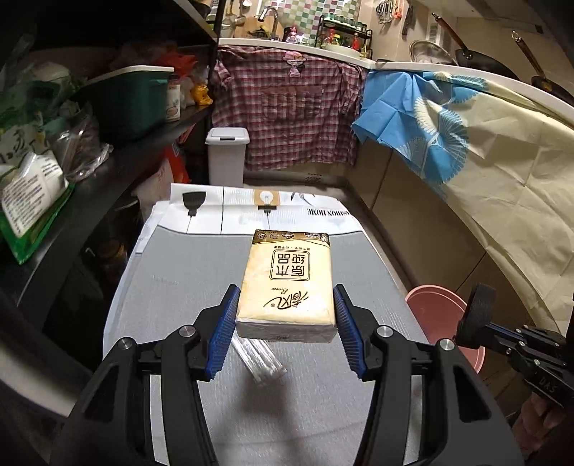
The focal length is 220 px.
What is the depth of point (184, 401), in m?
0.04
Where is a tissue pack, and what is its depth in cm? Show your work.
Location: (287, 283)
Edge pixels: (241, 284), (332, 288)
Apparent span = √((332 − 241)² + (288 − 284)²) = 91 px
Actual span ≈ 5.1 cm
Distance from the camera = focal length × actual span / apparent span = 220 × 5.1 / 91 = 12.3 cm
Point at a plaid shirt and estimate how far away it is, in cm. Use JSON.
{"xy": [287, 115], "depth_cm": 102.1}
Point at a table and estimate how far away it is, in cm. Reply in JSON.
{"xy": [172, 287], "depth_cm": 28.8}
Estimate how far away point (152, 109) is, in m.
0.38
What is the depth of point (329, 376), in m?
0.23
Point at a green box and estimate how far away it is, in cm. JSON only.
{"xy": [126, 100], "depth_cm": 28.3}
